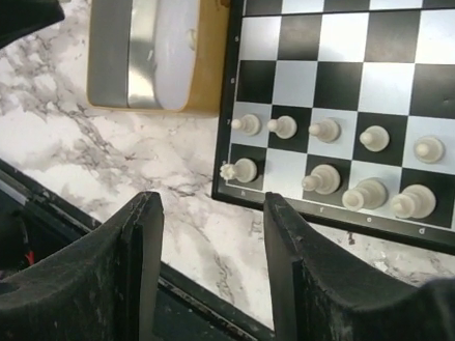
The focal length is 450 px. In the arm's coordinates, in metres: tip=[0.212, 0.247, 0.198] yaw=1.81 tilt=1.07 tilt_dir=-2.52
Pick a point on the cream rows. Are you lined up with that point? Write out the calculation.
Cream rows: at (366, 194)
Spot straight below the gripper: (363, 189)
Offset right in the image: about 0.001 m
Offset up in the image: about -0.002 m
Image right, in the arm's axes = (cos(yaw), sin(yaw)) = (cos(1.81), sin(1.81)) = (-0.237, 0.972)
Image up, in the arm's axes = (-sin(yaw), cos(yaw)) = (-0.972, -0.237)
Move = offset right * image right + offset up * image up = 0.001 * (-0.237, 0.972) + (-0.002) * (-0.972, -0.237) = (0.002, 0.001) m
Target = tip + move = (0.212, 0.247) + (0.002, 0.001) = (0.214, 0.248) m
Distance to move = sqrt(0.002^2 + 0.001^2) = 0.002 m
Lined up (within 0.02 m)? 0.002 < 0.02, so yes
